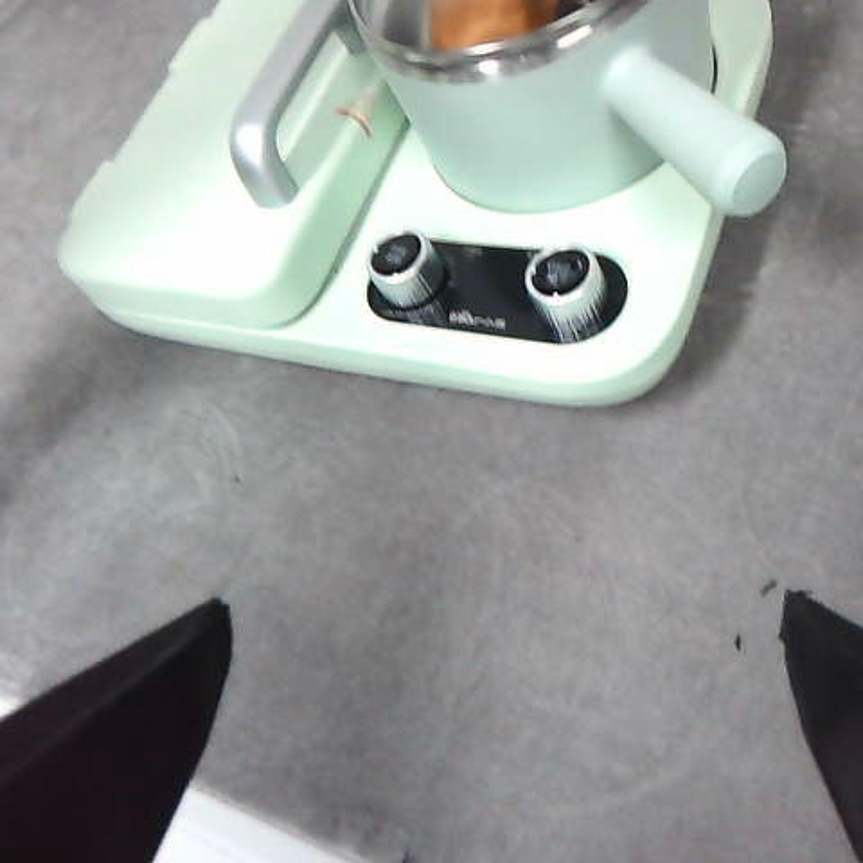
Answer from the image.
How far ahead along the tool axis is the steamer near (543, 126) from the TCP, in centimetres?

26.8 centimetres.

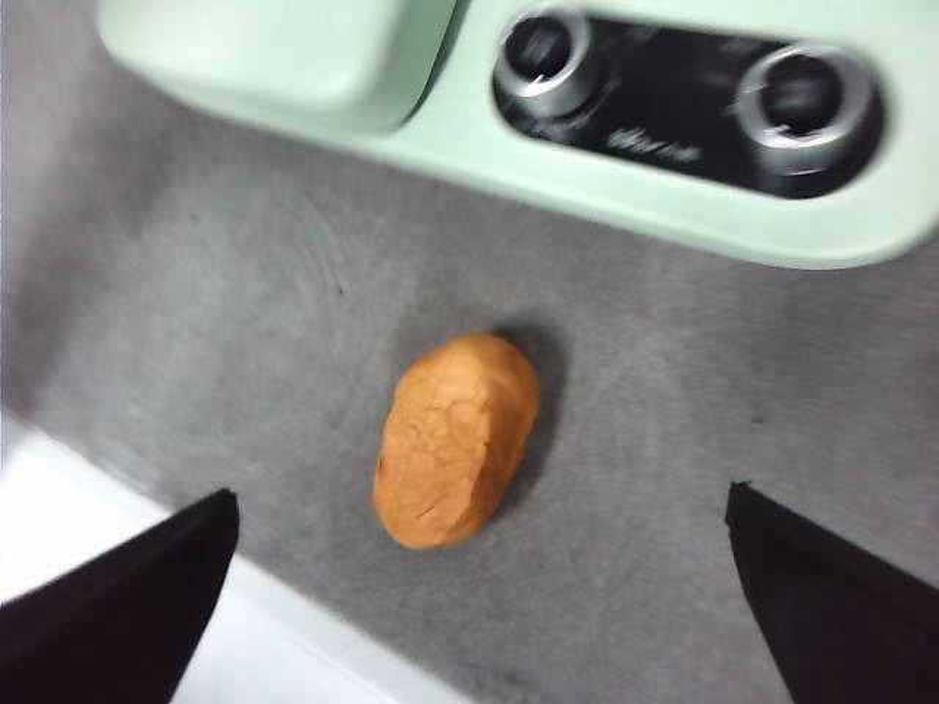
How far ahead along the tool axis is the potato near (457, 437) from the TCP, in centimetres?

11.7 centimetres.

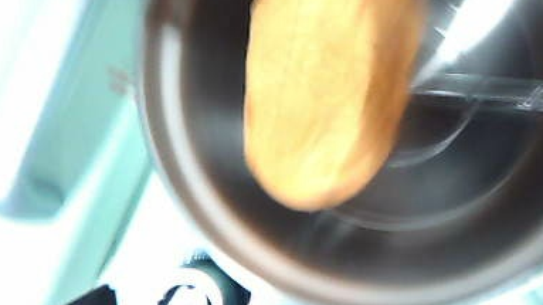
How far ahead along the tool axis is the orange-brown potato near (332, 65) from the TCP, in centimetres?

8.6 centimetres.

